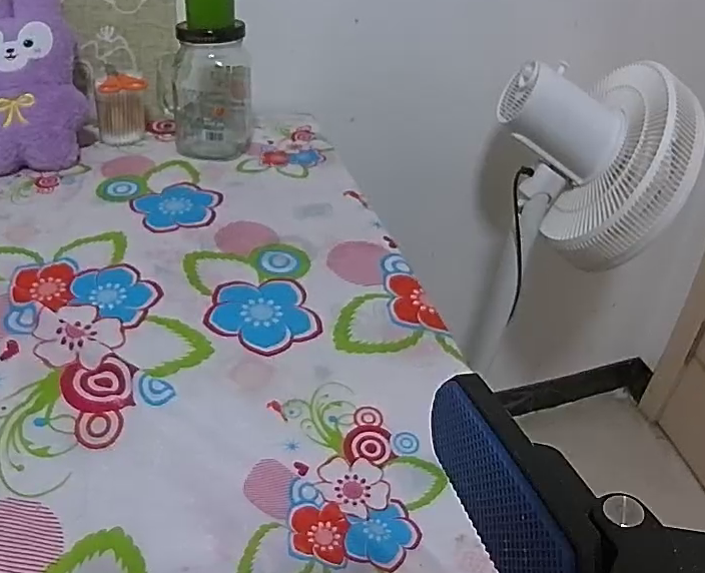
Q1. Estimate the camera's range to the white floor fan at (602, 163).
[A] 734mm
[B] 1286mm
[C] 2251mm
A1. [A]

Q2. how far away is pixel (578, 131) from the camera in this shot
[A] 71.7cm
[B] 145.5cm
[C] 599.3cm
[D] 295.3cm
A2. [A]

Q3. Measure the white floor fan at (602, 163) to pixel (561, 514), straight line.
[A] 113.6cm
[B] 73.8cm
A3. [B]

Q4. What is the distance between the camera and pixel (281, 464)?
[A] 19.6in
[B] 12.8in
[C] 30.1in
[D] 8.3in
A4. [B]

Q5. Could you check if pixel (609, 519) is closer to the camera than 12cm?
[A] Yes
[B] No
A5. [A]

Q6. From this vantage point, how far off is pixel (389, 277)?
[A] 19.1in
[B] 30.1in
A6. [A]

